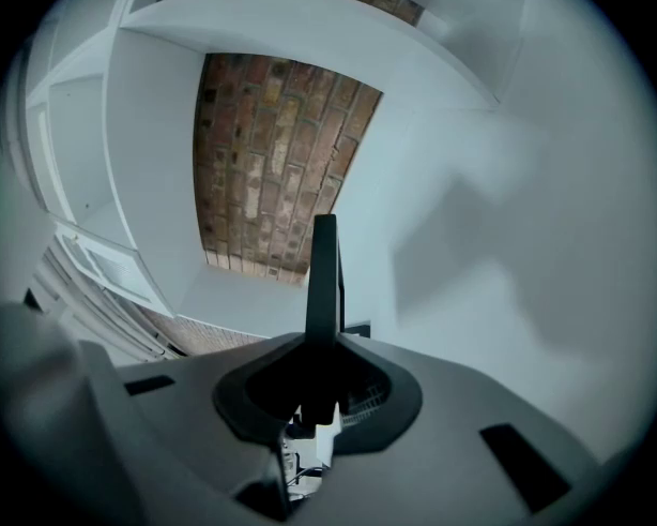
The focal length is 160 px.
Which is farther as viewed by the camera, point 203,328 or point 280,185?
point 203,328

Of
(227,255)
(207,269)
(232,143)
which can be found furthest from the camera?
(227,255)

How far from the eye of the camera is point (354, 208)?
434 mm

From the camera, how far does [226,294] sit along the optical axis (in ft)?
1.775

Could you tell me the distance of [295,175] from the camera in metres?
0.439

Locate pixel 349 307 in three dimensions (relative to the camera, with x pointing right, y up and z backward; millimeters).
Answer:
(51, -109, -386)

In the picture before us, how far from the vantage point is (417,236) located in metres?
0.224

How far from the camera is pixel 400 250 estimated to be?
0.256 m

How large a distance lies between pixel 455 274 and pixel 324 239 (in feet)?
0.502

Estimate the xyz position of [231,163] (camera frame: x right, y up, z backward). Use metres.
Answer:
(-0.291, 0.299, -0.394)

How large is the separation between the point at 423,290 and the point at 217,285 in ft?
2.147

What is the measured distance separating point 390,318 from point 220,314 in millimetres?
533

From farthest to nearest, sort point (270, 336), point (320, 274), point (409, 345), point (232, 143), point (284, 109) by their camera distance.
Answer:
point (270, 336), point (232, 143), point (284, 109), point (409, 345), point (320, 274)

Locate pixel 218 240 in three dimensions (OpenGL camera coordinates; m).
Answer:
(-0.457, 0.092, -0.592)

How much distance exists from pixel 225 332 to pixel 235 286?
1156mm

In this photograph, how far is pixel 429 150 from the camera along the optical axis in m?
0.215

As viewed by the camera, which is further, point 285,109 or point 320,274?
point 285,109

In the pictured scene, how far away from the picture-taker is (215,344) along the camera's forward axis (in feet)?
5.547

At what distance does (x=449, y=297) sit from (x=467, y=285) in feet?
0.077

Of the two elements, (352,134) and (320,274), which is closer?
(320,274)

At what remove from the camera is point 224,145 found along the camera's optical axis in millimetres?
353

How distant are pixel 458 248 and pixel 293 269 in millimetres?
647

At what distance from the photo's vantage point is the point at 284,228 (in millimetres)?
570
